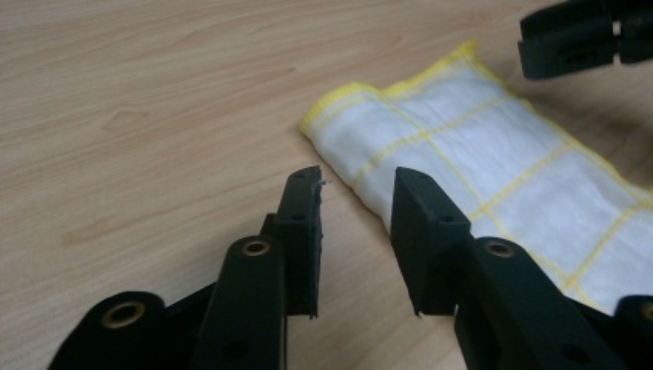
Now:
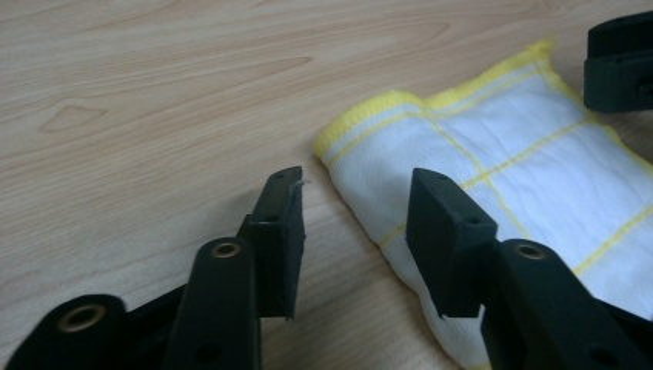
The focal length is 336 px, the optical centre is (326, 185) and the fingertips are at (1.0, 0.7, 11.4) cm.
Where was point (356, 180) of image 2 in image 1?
[331, 143]
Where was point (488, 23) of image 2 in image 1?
[433, 34]
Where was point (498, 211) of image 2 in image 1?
[434, 158]
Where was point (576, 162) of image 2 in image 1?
[496, 124]
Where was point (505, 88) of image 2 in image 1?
[443, 78]
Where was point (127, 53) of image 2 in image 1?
[157, 74]
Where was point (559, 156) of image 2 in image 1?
[484, 121]
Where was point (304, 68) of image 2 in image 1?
[289, 76]
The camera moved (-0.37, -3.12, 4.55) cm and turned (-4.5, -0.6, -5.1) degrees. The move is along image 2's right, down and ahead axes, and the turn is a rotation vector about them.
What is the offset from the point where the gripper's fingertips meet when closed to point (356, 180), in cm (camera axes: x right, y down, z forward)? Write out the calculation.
Match in image 1: (331, 143)
Lens distortion: small
Corrected for the turn = (331, 143) rotated by (4.5, 0.6, 5.1) degrees = (340, 117)
Parallax in y = 117 − 180 = -63 px
Pixels from centre = 117 − 185 = -68 px
Depth = (focal length × move down − pixels from centre × move ahead) ÷ parallax = (336 × (-3.12) − (-68) × 4.55) ÷ (-63) = (-1048.32 − (-309.4)) ÷ (-63) = -738.92 ÷ (-63) = 11.7 cm
Right of the camera = (x − centre x) × depth ÷ focal length = (356 − 326) × 11.7 ÷ 336 = 1.0 cm
Down from the camera = (y − centre y) × depth ÷ focal length = (180 − 185) × 11.7 ÷ 336 = -0.2 cm
From the fingertips = (right, down, depth) − fingertips = (1.0, -0.2, 11.7) − (1.0, 0.7, 11.4) = (0.0, -0.9, 0.3) cm
Between the fingers? maybe
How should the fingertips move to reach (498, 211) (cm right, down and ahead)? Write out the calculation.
Match in image 1: (434, 158)
Lens distortion: small
Corrected for the turn = (434, 158) rotated by (4.5, 0.6, 5.1) degrees = (442, 141)
Parallax in y = 141 − 211 = -70 px
Pixels from centre = 141 − 185 = -44 px
Depth = (focal length × move down − pixels from centre × move ahead) ÷ parallax = (336 × (-3.12) − (-44) × 4.55) ÷ (-70) = (-1048.32 − (-200.2)) ÷ (-70) = -848.12 ÷ (-70) = 12.1 cm
Right of the camera = (x − centre x) × depth ÷ focal length = (498 − 326) × 12.1 ÷ 336 = 6.2 cm
Down from the camera = (y − centre y) × depth ÷ focal length = (211 − 185) × 12.1 ÷ 336 = 0.9 cm
From the fingertips = (right, down, depth) − fingertips = (6.2, 0.9, 12.1) − (1.0, 0.7, 11.4) = (5.2, 0.2, 0.7) cm
Between the fingers? no
